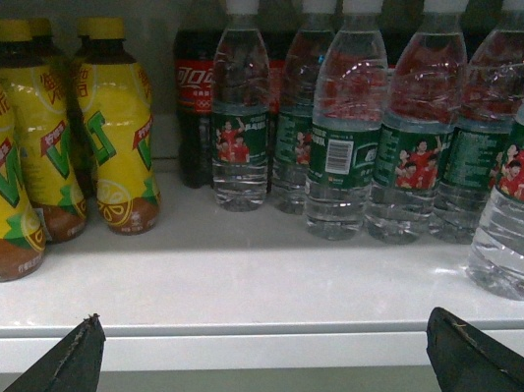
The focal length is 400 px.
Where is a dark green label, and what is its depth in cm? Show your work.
Pixel: (343, 154)
Edge pixels: (312, 154), (375, 160)
Apparent size = √((375 - 312)² + (160 - 154)²) = 63 px
Physical size ≈ 5.8 cm
Distance from the camera = focal length × physical size / apparent size = 400 × 5.8 / 63 = 36.8 cm
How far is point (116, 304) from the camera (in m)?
0.33
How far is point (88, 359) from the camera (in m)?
0.09
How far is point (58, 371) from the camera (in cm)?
7.7
